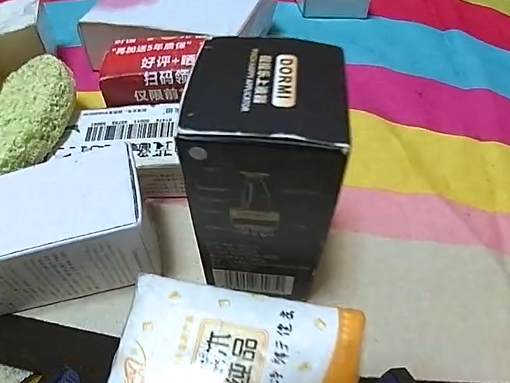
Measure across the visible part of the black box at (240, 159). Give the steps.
Actual span ≈ 3.7 cm
Edge pixels: (177, 150), (343, 176)
Span in pixels = sqrt((343 - 177)^2 + (176 - 150)^2) = 168 px
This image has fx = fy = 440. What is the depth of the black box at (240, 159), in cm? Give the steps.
Distance from the camera = focal length * actual span / span in pixels = 440 * 3.7 / 168 = 9.7 cm
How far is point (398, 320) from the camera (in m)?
0.154
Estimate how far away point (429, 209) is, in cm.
17.5
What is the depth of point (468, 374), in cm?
14.3
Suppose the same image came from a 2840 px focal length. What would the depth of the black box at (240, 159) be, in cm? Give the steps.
Distance from the camera = focal length * actual span / span in pixels = 2840 * 3.7 / 168 = 62.5 cm
